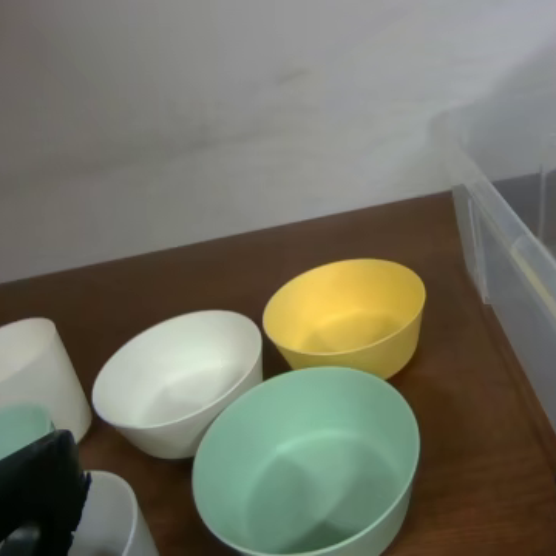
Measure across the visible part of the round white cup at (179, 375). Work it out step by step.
True size ≈ 11.6 cm
Edge pixels: (126, 435), (236, 314)
Size in pixels = √((236 − 126)² + (435 − 314)²) = 164 px
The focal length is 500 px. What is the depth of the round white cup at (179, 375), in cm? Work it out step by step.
Depth = focal length × true size ÷ size in pixels = 500 × 11.6 ÷ 164 = 35.4 cm
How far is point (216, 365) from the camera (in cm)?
39.3
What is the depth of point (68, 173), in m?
0.60
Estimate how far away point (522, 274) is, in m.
0.22
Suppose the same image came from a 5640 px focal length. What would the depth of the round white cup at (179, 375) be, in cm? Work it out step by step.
Depth = focal length × true size ÷ size in pixels = 5640 × 11.6 ÷ 164 = 398.9 cm
